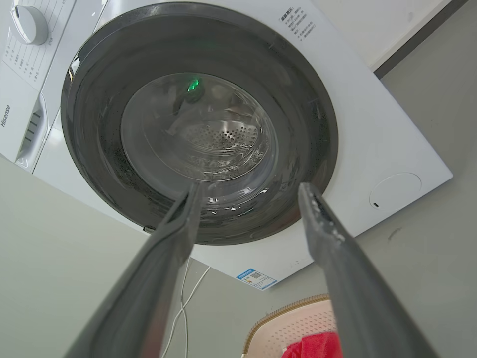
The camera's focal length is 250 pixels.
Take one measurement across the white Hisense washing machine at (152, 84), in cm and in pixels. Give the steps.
True size ≈ 86.1 cm
Edge pixels: (11, 19), (410, 202)
Size in the image = √((410 − 11)² + (202 − 19)²) = 439 px
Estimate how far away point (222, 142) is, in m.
0.515
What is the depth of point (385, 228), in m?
0.613
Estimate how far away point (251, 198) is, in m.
0.545
